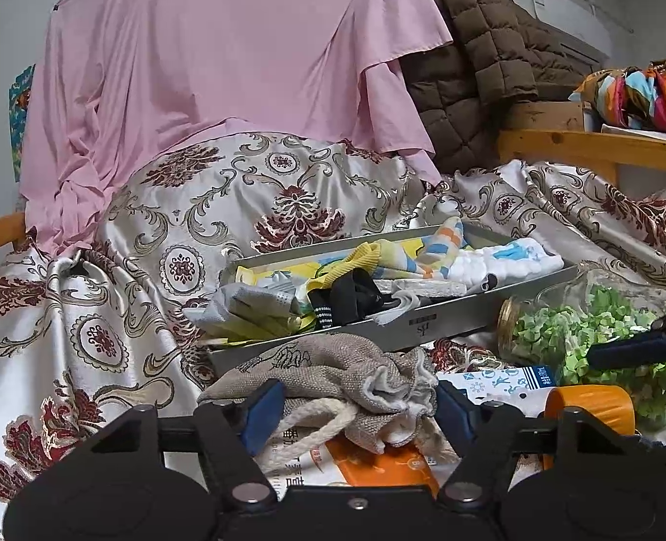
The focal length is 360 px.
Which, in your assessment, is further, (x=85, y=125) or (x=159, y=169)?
(x=85, y=125)

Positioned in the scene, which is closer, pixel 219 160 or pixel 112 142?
pixel 219 160

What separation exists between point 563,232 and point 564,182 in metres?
0.147

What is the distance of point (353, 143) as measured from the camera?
93.5cm

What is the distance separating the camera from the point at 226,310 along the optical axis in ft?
0.811

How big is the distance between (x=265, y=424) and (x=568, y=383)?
18.6cm

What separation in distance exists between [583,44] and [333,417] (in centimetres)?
214.6

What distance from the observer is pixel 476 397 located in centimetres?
20.2

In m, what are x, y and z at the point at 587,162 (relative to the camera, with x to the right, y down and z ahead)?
(0.481, -0.221, 0.553)

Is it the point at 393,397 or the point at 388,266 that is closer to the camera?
the point at 393,397

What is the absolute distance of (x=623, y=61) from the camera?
1449 millimetres

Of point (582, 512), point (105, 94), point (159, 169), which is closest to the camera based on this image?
point (582, 512)

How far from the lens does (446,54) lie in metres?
0.745

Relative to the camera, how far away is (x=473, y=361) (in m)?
0.252

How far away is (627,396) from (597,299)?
5.39 inches

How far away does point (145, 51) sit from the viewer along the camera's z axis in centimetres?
81.0

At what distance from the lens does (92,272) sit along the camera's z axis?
0.430 meters

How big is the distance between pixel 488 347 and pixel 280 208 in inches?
15.90

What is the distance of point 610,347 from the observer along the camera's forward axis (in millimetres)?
147

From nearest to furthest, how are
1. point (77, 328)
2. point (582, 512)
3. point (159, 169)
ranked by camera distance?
point (582, 512), point (77, 328), point (159, 169)

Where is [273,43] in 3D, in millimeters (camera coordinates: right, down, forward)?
(-185, -678, 918)

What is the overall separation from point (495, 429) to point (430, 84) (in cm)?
90.4

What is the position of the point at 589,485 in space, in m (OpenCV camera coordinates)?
(0.047, 0.039, 0.045)
